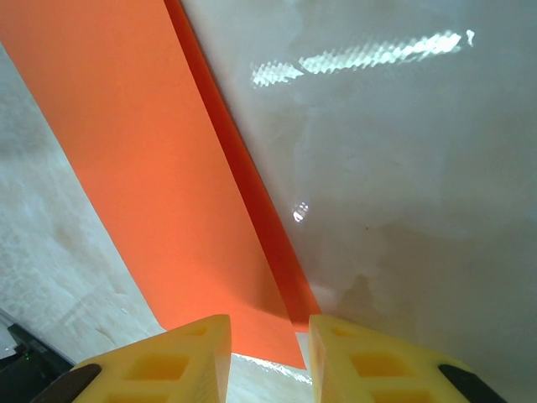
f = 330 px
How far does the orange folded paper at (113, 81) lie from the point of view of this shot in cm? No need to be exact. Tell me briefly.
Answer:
Estimated at 10 cm.
